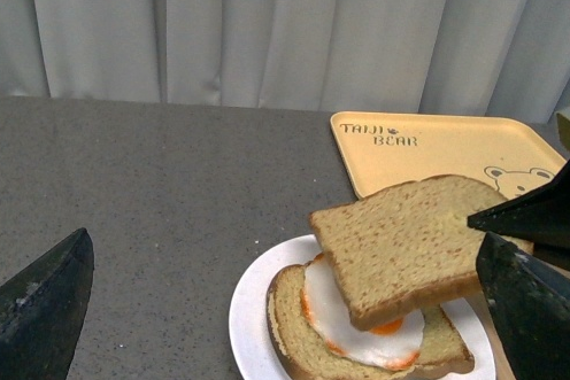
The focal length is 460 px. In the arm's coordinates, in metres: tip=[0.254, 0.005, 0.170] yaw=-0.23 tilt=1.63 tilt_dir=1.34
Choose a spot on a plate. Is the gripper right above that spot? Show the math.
Plate: pixel (257, 339)
Going straight down, the gripper lands: below the image
Gap right in the image ~ 0.011 m
Gap up in the image ~ 0.169 m
Image right, in the arm's axes = (cos(yaw), sin(yaw)) = (cos(-0.23), sin(-0.23)) = (0.974, -0.228)
Image up, in the arm's axes = (-sin(yaw), cos(yaw)) = (0.228, 0.974)
Move = gap right * image right + gap up * image up = 0.011 * (0.974, -0.228) + 0.169 * (0.228, 0.974) = (0.049, 0.162) m
Goal = tip + move = (0.254, 0.005) + (0.049, 0.162) = (0.303, 0.167) m
Distance to move = sqrt(0.049**2 + 0.162**2) = 0.169 m
Lined up (within 0.02 m)? 0.169 >= 0.02, so no
